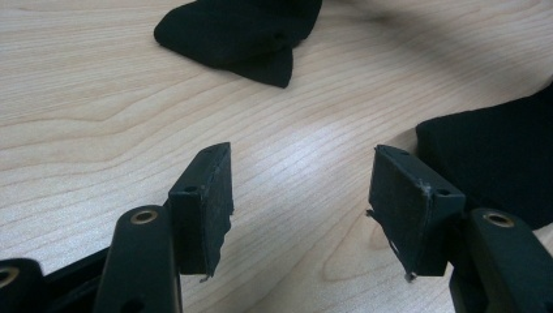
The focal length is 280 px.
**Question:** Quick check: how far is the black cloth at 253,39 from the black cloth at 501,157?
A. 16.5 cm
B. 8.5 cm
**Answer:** A. 16.5 cm

